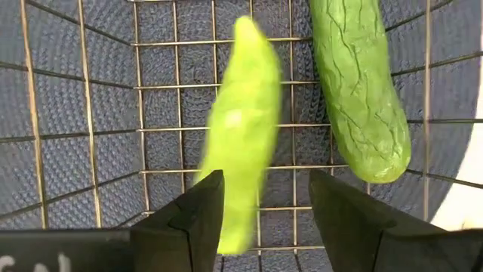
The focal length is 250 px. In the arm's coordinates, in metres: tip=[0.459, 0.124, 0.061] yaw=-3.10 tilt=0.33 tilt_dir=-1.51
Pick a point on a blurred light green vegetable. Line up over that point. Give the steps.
Blurred light green vegetable: at (241, 128)
Where the gripper would land: (262, 172)
Offset right in the picture ~ -0.011 m
Offset up in the picture ~ 0.024 m
Picture right, in the arm's axes = (cos(yaw), sin(yaw)) = (cos(-3.10), sin(-3.10)) = (-0.999, -0.042)
Picture up, in the arm's axes = (-sin(yaw), cos(yaw)) = (0.042, -0.999)
Move = offset right * picture right + offset up * picture up = -0.011 * (-0.999, -0.042) + 0.024 * (0.042, -0.999) = (0.012, -0.024) m
New position = tip + move = (0.459, 0.124) + (0.012, -0.024) = (0.471, 0.100) m
Distance to move = sqrt(0.012**2 + (-0.024)**2) = 0.027 m
Lined up already (within 0.02 m)? 0.027 >= 0.02, so no
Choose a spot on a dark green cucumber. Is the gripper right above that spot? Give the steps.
Dark green cucumber: at (358, 91)
Where the gripper would land: (262, 172)
Offset right in the picture ~ 0.051 m
Offset up in the picture ~ 0.044 m
Picture right, in the arm's axes = (cos(yaw), sin(yaw)) = (cos(-3.10), sin(-3.10)) = (-0.999, -0.042)
Picture up, in the arm's axes = (-sin(yaw), cos(yaw)) = (0.042, -0.999)
Move = offset right * picture right + offset up * picture up = 0.051 * (-0.999, -0.042) + 0.044 * (0.042, -0.999) = (-0.049, -0.046) m
New position = tip + move = (0.459, 0.124) + (-0.049, -0.046) = (0.410, 0.078) m
Distance to move = sqrt((-0.049)**2 + (-0.046)**2) = 0.067 m
Lined up (within 0.02 m)? 0.067 >= 0.02, so no
